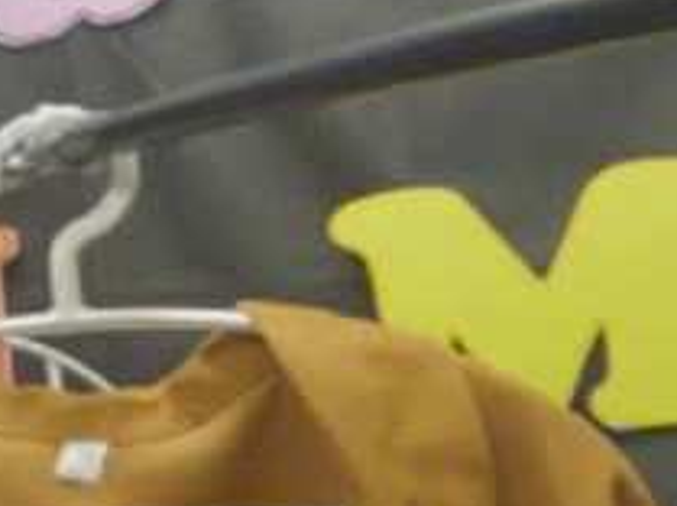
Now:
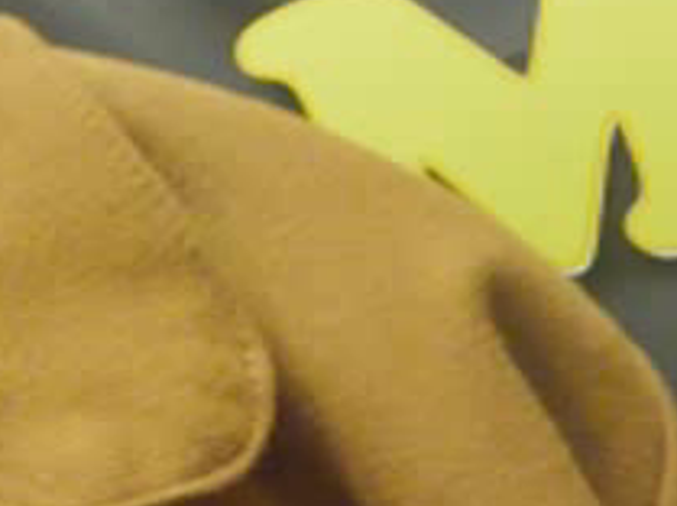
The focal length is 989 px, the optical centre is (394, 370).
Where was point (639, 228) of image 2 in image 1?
[599, 405]
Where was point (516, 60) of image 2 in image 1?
[539, 268]
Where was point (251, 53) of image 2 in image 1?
[339, 228]
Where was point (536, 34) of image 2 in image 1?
[559, 251]
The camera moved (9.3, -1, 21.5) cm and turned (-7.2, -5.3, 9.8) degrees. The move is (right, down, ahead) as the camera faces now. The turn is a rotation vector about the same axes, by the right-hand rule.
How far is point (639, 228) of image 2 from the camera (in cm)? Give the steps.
Match in image 1: (599, 405)
Lens distortion: too large to triangulate
Depth ≈ 61.0 cm
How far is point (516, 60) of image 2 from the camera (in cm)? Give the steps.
Match in image 1: (539, 268)
Lens distortion: too large to triangulate
Depth ≈ 57.8 cm
